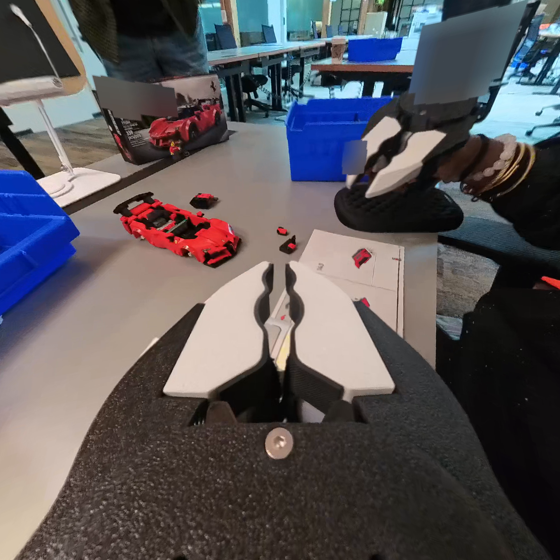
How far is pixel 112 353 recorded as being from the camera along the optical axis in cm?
22.1

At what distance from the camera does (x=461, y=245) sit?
0.381 m

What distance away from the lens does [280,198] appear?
0.425m

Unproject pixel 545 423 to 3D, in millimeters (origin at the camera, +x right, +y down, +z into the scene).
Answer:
(187, 100, 165)

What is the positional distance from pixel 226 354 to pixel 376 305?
0.212 metres

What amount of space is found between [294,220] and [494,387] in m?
0.300

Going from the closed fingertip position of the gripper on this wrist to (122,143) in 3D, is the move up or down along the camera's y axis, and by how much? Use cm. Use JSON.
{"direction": "up", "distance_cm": 30.0}

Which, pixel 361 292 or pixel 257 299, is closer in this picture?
pixel 257 299

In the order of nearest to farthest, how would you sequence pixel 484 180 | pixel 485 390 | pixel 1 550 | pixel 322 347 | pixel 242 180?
pixel 322 347
pixel 1 550
pixel 485 390
pixel 484 180
pixel 242 180

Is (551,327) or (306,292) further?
(551,327)

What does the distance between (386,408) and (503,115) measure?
4898 millimetres

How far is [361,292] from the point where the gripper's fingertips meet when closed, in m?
0.151

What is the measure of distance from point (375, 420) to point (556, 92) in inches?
247.10

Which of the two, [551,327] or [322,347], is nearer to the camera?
[322,347]

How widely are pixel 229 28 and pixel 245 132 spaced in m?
3.803

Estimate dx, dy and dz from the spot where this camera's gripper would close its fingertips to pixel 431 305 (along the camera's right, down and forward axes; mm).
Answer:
(161, 36, 104)

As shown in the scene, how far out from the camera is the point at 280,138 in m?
0.677

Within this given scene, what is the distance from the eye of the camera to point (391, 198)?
371 millimetres

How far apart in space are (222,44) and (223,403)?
4.432m

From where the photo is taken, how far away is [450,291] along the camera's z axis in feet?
3.826

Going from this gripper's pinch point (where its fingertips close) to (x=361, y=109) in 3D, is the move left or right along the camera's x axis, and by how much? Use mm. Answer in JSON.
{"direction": "right", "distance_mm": 186}

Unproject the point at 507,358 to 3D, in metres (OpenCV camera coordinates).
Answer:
(0.207, 0.071, 0.213)

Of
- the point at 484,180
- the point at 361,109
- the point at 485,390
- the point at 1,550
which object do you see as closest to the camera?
the point at 1,550

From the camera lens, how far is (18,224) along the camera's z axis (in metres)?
0.298

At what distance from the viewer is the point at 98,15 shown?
720mm

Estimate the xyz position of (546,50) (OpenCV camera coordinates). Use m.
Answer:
(4.410, -3.807, 3.889)

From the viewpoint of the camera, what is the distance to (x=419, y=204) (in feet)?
1.170
